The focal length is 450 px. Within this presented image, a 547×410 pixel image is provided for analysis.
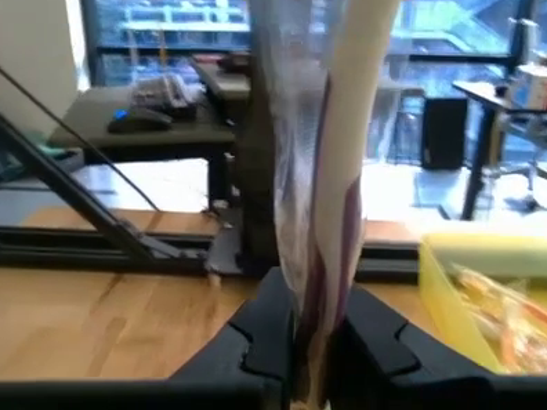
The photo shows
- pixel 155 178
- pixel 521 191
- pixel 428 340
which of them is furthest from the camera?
pixel 521 191

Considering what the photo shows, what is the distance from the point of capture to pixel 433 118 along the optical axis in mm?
3257

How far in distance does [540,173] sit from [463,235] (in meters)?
3.336

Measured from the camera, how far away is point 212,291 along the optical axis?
0.500 meters

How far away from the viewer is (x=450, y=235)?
52.4cm

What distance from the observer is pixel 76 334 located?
1.392 feet

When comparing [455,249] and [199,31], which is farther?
[199,31]

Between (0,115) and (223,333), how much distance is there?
507 mm

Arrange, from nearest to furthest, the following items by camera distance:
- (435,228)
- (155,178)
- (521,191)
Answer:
(435,228) → (155,178) → (521,191)

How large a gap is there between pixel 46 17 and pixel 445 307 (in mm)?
3417

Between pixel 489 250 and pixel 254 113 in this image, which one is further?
pixel 489 250

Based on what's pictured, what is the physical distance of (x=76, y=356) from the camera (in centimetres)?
39.7

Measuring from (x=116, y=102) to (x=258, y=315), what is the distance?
45.90 inches

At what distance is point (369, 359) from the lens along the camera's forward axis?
64 mm

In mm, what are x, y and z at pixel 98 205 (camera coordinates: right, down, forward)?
(-200, 0, 507)

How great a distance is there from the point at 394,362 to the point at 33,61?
366.2cm

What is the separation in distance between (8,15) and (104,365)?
11.194ft

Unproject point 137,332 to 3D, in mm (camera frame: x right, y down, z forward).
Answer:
(-133, 124, 432)

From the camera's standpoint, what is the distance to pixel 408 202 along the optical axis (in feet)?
9.657

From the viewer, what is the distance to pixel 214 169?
0.920m

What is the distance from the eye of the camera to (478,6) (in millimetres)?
3205

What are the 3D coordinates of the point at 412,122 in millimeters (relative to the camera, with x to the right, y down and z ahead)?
(1055, -631, 3420)

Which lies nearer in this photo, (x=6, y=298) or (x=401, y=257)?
(x=6, y=298)
